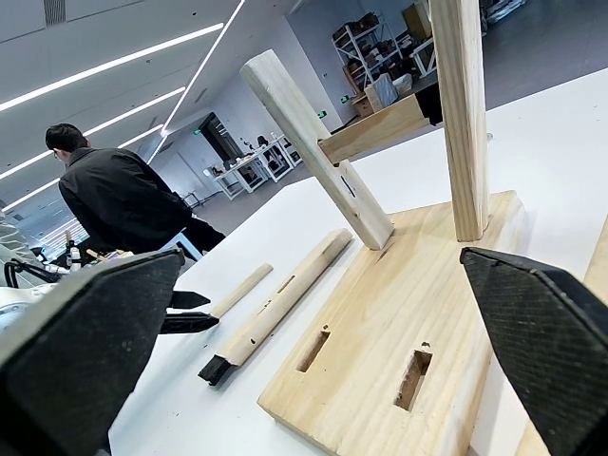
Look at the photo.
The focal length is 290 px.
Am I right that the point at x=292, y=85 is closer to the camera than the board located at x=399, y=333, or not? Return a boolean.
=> false
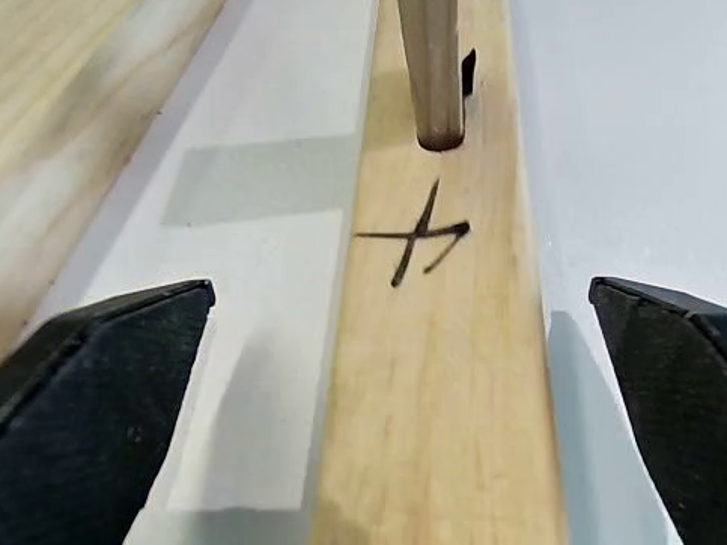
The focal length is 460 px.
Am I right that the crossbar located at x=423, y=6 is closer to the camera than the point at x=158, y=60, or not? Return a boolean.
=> true
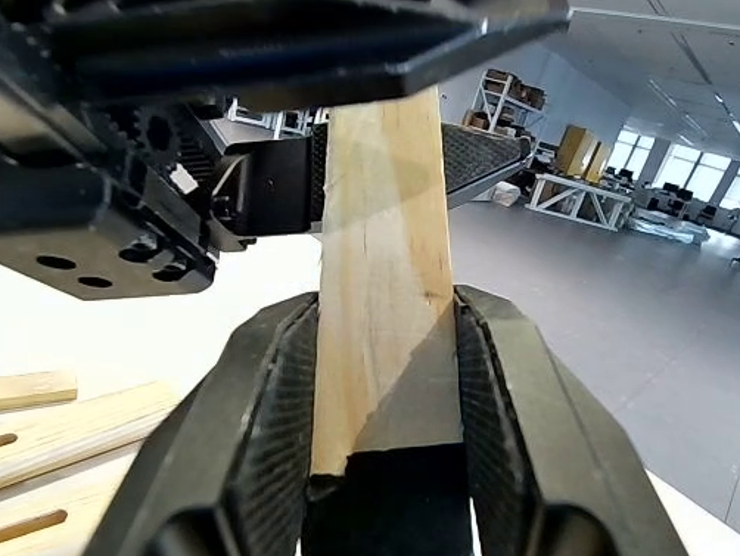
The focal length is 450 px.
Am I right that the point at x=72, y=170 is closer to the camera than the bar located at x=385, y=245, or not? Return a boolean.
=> true
